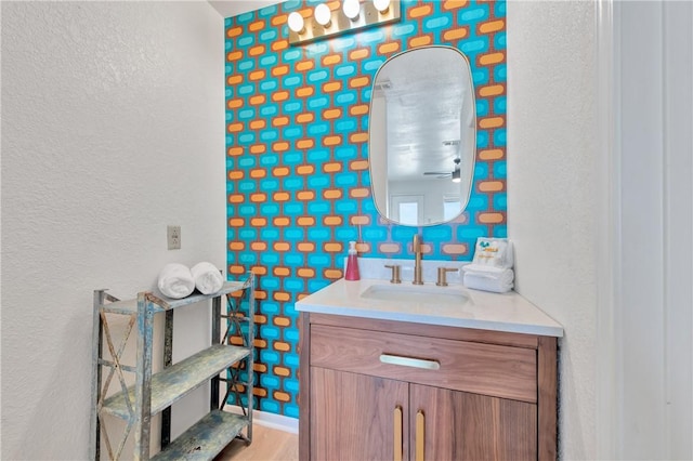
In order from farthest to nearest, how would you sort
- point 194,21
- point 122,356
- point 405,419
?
point 194,21 → point 122,356 → point 405,419

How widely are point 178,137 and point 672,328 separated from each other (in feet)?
5.65

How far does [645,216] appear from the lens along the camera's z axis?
17.3 inches

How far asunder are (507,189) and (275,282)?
1.25 m

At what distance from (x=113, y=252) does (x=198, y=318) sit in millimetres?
565

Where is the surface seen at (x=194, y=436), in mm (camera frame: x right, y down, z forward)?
(-696, 944, 1228)

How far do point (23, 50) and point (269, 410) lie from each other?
5.90 ft

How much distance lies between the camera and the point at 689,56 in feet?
1.38

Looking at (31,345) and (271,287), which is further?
(271,287)

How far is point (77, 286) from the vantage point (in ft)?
3.03

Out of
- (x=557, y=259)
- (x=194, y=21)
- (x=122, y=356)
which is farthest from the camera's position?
(x=194, y=21)

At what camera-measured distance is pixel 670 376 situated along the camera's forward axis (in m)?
0.42

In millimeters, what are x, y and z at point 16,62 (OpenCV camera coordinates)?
(-964, -492, 784)

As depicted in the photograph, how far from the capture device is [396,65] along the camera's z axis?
4.33 feet

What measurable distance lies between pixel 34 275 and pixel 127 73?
0.82m

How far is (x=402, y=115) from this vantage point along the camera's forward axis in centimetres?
132

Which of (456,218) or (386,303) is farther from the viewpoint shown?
(456,218)

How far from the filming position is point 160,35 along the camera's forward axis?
123cm

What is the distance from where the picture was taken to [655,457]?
0.43 m

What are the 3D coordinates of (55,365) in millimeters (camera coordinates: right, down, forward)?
(-940, 436, 867)

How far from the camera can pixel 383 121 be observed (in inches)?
53.0

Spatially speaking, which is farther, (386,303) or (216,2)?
(216,2)

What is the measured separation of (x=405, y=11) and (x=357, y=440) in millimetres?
1809
